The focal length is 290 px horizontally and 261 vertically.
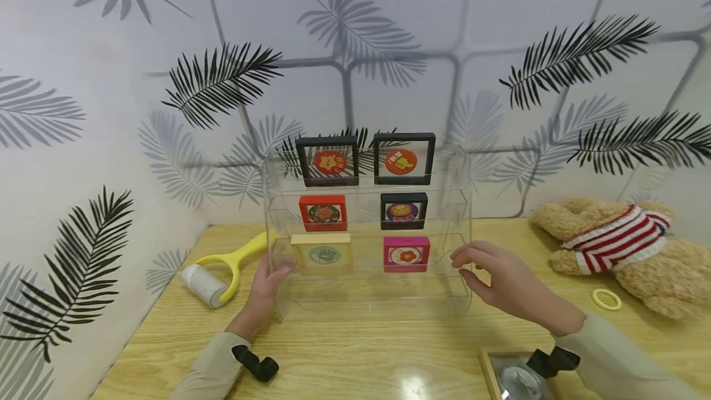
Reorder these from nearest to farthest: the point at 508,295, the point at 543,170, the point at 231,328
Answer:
the point at 508,295 < the point at 231,328 < the point at 543,170

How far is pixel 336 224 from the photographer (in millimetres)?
475

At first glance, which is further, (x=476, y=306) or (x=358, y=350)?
(x=476, y=306)

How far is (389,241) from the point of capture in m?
0.442

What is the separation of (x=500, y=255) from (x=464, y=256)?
42 mm

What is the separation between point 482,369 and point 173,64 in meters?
0.718

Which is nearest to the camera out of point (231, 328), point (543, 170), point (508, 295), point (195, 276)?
point (508, 295)

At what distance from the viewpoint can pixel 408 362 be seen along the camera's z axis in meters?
0.420

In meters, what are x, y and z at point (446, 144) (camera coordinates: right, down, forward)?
(0.186, -0.126, 0.582)

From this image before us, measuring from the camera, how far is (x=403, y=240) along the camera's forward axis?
17.51 inches

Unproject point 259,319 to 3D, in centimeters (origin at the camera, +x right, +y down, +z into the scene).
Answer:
(-14.2, 19.9, 43.3)

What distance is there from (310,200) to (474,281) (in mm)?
265

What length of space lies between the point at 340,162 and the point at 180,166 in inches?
14.92

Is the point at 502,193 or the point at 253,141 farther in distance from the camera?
the point at 502,193

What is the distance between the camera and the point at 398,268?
46.8 cm

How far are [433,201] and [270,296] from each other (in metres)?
0.413

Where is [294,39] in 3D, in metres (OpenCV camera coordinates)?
(-0.097, -0.287, 0.463)

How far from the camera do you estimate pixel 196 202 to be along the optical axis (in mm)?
661

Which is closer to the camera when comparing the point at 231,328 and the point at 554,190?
the point at 231,328

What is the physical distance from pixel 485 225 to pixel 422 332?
0.330 m

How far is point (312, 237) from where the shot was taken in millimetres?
428

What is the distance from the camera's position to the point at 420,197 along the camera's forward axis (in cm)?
43.9

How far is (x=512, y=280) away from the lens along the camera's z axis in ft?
1.098
